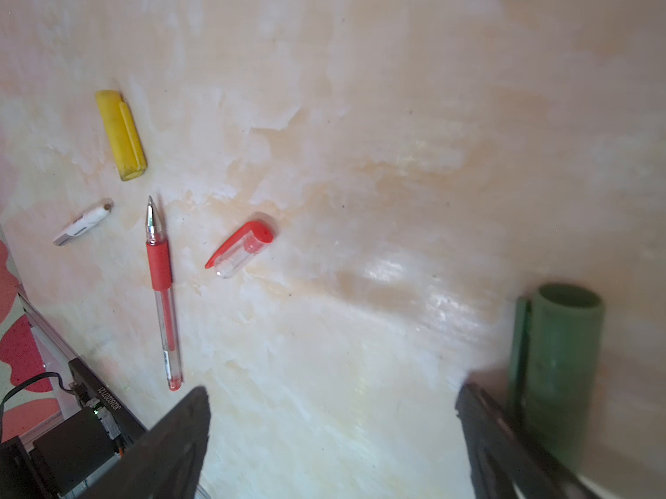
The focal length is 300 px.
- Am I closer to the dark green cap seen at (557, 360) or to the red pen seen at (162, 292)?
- The dark green cap.
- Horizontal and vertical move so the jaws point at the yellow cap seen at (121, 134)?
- Left by 111 millimeters and up by 63 millimeters.
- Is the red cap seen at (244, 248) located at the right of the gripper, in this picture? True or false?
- False.
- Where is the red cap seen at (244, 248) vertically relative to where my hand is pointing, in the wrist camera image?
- Up by 26 millimeters.
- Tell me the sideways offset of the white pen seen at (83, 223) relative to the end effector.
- Left by 185 millimeters.
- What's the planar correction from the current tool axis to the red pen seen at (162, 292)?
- Left by 105 millimeters and down by 22 millimeters.
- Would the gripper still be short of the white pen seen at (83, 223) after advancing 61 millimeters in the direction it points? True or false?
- True.
